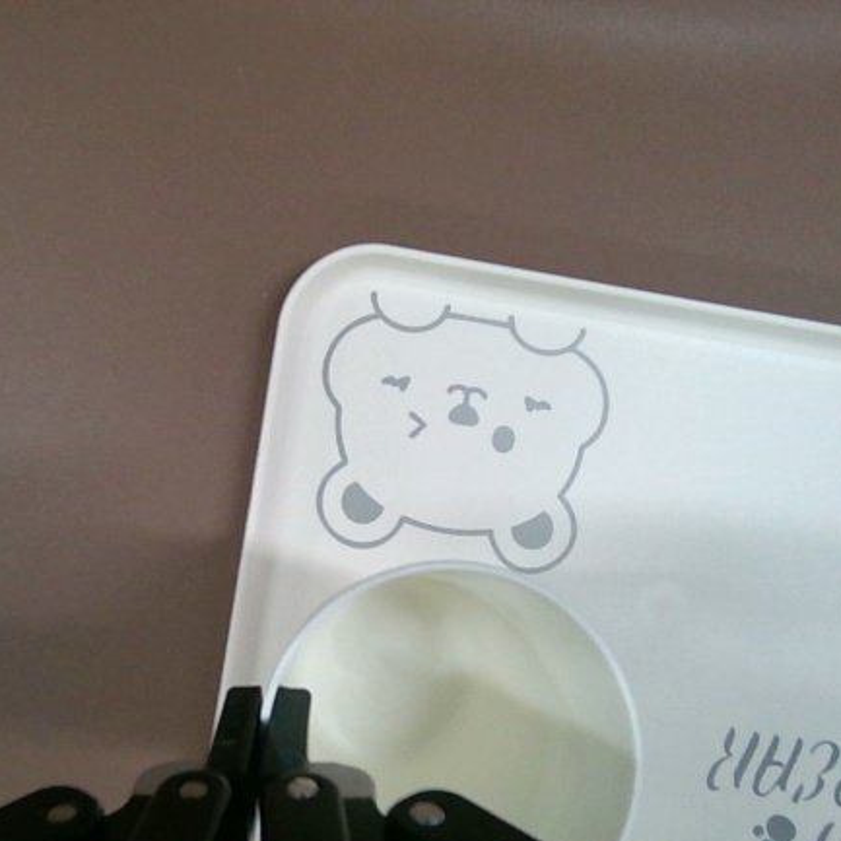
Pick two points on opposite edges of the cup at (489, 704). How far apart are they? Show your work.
Real size ≈ 9.5 cm
Opposite edges: (300, 646), (634, 749)
Size in pixels = √((634 - 300)² + (749 - 646)²) = 350 px
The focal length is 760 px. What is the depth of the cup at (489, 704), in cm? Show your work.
Depth = focal length · real size / size in pixels = 760 · 9.5 / 350 = 20.6 cm
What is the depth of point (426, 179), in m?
0.271
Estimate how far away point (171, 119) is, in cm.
26.7
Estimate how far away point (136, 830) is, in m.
0.105
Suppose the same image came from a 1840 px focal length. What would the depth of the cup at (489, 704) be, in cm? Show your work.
Depth = focal length · real size / size in pixels = 1840 · 9.5 / 350 = 49.9 cm
